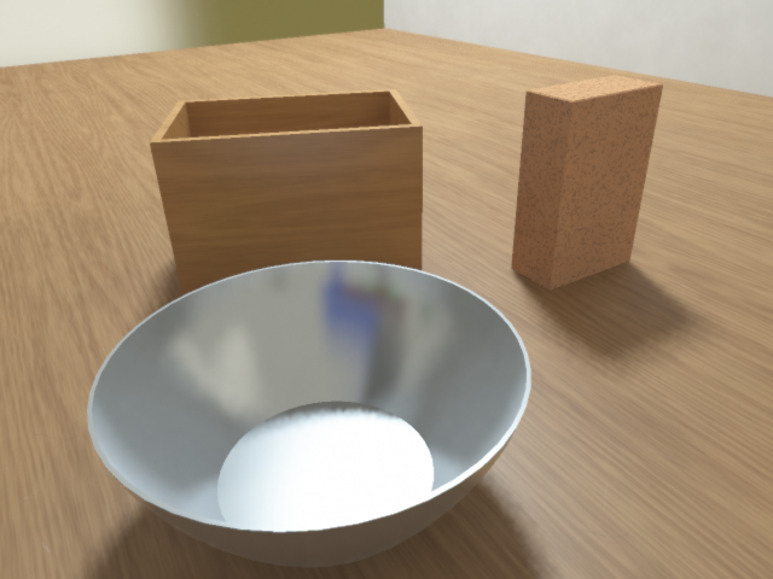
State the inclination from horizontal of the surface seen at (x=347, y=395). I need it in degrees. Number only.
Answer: 52
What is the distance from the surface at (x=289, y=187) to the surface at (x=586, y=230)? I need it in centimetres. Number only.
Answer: 18.6
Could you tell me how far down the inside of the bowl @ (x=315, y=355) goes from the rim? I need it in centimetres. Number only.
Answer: 5.9
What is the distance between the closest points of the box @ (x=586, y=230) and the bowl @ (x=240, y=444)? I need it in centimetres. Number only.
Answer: 12.1
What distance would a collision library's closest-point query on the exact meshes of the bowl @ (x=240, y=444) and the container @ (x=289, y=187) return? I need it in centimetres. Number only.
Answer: 8.4
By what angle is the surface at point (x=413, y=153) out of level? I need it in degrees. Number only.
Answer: 90
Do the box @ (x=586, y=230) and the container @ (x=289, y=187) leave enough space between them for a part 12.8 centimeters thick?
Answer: No.
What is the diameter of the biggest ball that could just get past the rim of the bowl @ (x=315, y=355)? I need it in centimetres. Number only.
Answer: 15.6
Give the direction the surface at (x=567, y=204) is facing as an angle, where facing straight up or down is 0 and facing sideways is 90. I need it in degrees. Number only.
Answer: 90
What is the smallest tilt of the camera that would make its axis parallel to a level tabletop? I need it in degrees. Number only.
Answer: 29
